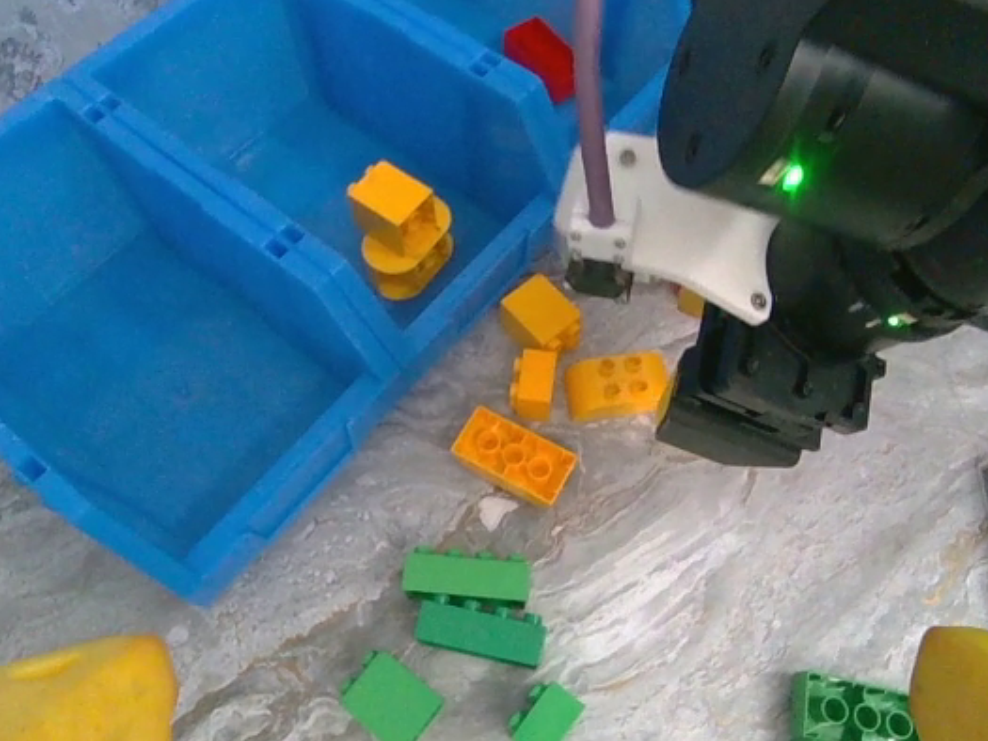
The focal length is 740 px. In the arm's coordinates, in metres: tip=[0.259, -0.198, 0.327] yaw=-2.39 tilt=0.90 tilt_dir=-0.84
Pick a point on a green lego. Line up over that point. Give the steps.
Green lego: pixel (388, 696)
Where the gripper would land: (525, 735)
Gap right in the picture ≈ -0.065 m
Gap up in the picture ≈ 0.017 m
Picture right, in the arm's axes = (cos(yaw), sin(yaw)) = (cos(-2.39), sin(-2.39)) = (-0.731, -0.683)
Picture up, in the arm's axes = (-sin(yaw), cos(yaw)) = (0.683, -0.731)
Move = gap right * picture right + gap up * picture up = -0.065 * (-0.731, -0.683) + 0.017 * (0.683, -0.731) = (0.059, 0.032) m
Goal = tip + move = (0.259, -0.198) + (0.059, 0.032) = (0.318, -0.166) m
Length of the move = sqrt(0.059^2 + 0.032^2) = 0.067 m
Lined up to begin with (within 0.02 m)? 0.067 >= 0.02, so no
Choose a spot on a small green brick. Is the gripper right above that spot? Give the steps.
Small green brick: pixel (488, 630)
Where the gripper would land: (525, 735)
Gap right in the picture ≈ -0.019 m
Gap up in the picture ≈ 0.047 m
Picture right, in the arm's axes = (cos(yaw), sin(yaw)) = (cos(-2.39), sin(-2.39)) = (-0.731, -0.683)
Picture up, in the arm's axes = (-sin(yaw), cos(yaw)) = (0.683, -0.731)
Move = gap right * picture right + gap up * picture up = -0.019 * (-0.731, -0.683) + 0.047 * (0.683, -0.731) = (0.046, -0.021) m
Goal = tip + move = (0.259, -0.198) + (0.046, -0.021) = (0.305, -0.219) m
Length of the move = sqrt(0.046^2 + (-0.021)^2) = 0.051 m
Lined up (within 0.02 m)? 0.051 >= 0.02, so no
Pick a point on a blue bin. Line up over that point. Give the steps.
Blue bin: pixel (153, 318)
Where the gripper would land: (525, 735)
Gap right in the picture ≈ -0.232 m
Gap up in the picture ≈ 0.238 m
Picture right, in the arm's axes = (cos(yaw), sin(yaw)) = (cos(-2.39), sin(-2.39)) = (-0.731, -0.683)
Picture up, in the arm's axes = (-sin(yaw), cos(yaw)) = (0.683, -0.731)
Move = gap right * picture right + gap up * picture up = -0.232 * (-0.731, -0.683) + 0.238 * (0.683, -0.731) = (0.332, -0.016) m
Goal = tip + move = (0.259, -0.198) + (0.332, -0.016) = (0.591, -0.214) m
Length of the move = sqrt(0.332^2 + (-0.016)^2) = 0.332 m
Lined up to begin with (within 0.02 m)? 0.332 >= 0.02, so no
